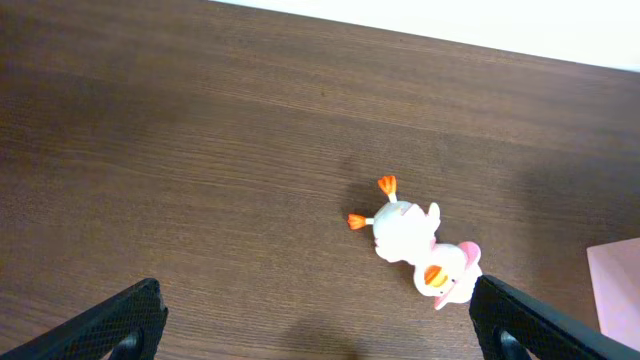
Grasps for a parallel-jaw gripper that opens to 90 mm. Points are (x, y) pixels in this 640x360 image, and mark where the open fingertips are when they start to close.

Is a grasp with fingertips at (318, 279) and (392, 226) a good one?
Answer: No

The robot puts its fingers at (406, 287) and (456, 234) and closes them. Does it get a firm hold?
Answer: Yes

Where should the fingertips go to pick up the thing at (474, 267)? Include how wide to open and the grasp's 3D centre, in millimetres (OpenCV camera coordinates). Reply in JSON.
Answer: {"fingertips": [[378, 273], [443, 215]], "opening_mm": 88, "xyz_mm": [87, 59, 307]}

